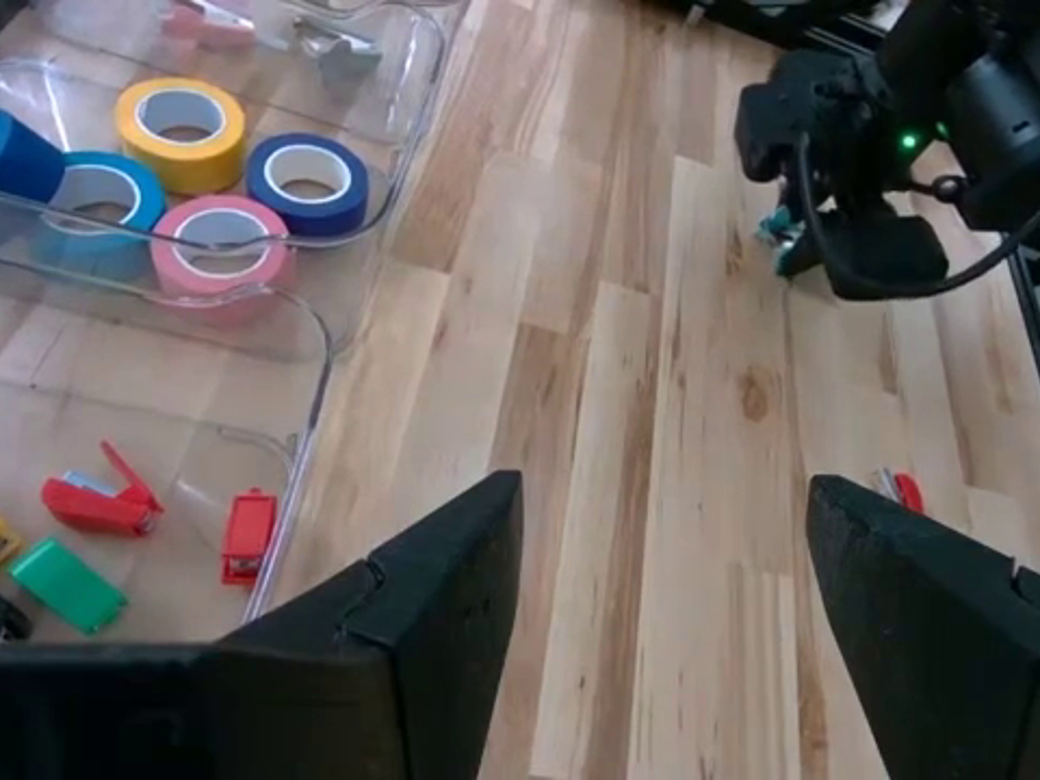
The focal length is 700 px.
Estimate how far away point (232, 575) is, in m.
0.291
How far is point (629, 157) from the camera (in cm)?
52.2
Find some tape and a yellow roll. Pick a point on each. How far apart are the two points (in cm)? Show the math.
Tape: at (295, 154), depth ≈ 38.6 cm
Yellow roll: at (161, 105), depth ≈ 37.4 cm
Difference in the image plane ≈ 7.2 cm
Depth difference = 38.6 - 37.4 = 1.2 cm
Distance = sqrt(difference in the image plane^2 + depth difference^2) = sqrt(7.2^2 + 1.2^2) = 7.3 cm
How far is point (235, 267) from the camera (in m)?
0.346
